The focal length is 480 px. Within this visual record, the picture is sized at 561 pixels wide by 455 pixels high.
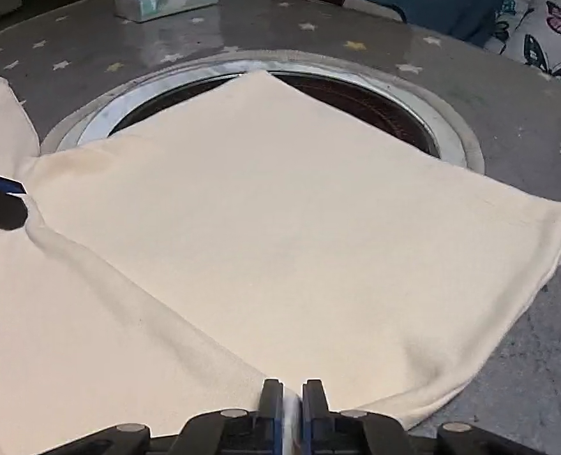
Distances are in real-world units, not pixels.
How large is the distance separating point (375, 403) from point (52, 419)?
0.379ft

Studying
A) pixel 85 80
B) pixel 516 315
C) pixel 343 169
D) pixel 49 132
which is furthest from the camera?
pixel 85 80

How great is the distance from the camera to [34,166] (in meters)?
0.286

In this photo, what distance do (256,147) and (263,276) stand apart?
0.120 m

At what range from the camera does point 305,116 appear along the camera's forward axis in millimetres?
351

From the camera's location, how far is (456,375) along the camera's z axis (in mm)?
178

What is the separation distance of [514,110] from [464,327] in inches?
11.13

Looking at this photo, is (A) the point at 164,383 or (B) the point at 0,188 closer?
(A) the point at 164,383

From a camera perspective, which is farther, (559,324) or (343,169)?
(343,169)

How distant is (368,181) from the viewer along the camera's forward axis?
28.9cm

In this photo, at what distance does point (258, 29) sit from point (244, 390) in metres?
0.481

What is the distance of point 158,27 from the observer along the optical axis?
21.91 inches

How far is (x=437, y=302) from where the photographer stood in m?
0.211

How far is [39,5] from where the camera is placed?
3.580 m

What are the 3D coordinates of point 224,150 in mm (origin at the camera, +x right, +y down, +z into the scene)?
(-37, -52, 316)

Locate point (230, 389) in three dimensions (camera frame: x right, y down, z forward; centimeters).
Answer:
(-1.7, 5.5, 15.6)

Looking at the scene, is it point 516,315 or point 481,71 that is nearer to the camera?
point 516,315

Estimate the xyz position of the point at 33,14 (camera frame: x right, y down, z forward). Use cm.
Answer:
(-210.5, -188.6, 339.0)

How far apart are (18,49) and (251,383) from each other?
0.603 metres

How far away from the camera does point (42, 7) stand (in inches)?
137.41

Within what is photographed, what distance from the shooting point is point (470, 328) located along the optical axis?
19.7cm

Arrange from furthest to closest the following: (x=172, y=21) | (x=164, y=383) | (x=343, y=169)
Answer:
(x=172, y=21) > (x=343, y=169) > (x=164, y=383)

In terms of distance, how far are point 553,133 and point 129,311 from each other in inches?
14.62
